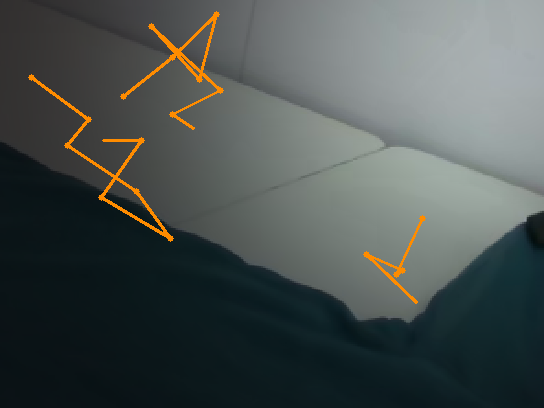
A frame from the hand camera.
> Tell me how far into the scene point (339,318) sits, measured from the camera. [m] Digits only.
0.495
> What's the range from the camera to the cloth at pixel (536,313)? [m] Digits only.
0.547
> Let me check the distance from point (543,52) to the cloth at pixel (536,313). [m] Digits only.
0.341
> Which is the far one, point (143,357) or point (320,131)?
point (320,131)
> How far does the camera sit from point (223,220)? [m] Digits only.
0.615
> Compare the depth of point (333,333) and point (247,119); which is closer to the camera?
point (333,333)
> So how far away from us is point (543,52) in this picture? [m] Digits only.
0.801
